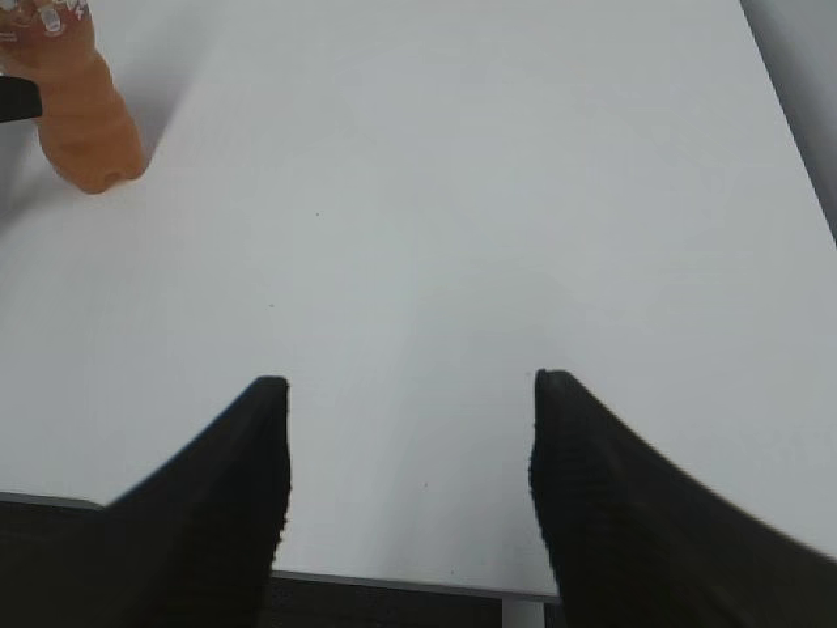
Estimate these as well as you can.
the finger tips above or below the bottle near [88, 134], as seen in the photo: Below.
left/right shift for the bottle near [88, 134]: Left: 20 cm.
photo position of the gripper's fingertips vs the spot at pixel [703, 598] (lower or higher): Higher.
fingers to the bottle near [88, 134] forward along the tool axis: 33 cm.
